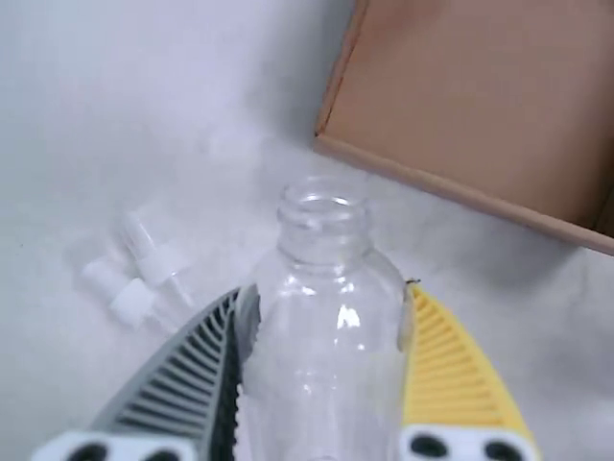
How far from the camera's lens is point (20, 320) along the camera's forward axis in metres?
0.228

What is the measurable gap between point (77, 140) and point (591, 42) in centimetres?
24.5

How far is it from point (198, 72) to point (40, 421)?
0.671 ft

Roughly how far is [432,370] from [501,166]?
149 millimetres

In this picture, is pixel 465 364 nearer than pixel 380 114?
Yes

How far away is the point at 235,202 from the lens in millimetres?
214

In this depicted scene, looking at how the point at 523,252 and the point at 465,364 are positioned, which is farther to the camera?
the point at 523,252

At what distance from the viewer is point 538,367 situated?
22.9cm

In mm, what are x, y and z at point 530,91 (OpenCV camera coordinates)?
(109, -64, 205)

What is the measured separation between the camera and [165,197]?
21.5 centimetres

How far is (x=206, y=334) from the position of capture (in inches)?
4.10

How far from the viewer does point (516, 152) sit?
21.0 cm

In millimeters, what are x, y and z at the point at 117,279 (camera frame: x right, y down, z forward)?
(-92, 27, 223)

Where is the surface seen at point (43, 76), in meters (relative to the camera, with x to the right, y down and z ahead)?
(-0.120, -0.071, 0.206)

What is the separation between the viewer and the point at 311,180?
0.693 ft

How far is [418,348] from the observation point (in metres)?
0.101

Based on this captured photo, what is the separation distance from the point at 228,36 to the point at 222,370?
161 mm

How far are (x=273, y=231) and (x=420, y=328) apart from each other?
0.120 m

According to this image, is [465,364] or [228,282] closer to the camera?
[465,364]

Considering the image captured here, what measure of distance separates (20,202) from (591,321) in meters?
0.293

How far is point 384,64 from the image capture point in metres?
0.204
